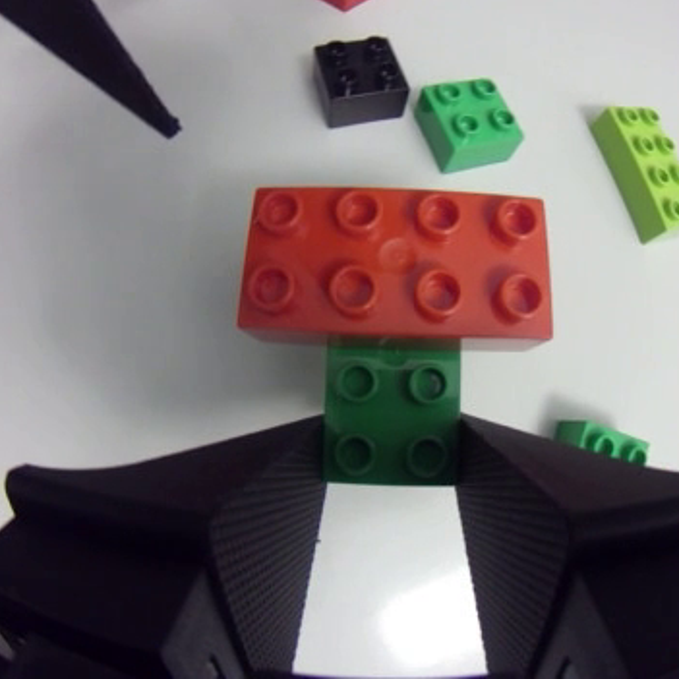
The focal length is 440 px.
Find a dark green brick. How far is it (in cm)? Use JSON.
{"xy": [397, 403], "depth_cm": 9.7}
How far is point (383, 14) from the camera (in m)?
0.185
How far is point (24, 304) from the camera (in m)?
0.128
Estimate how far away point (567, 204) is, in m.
0.174
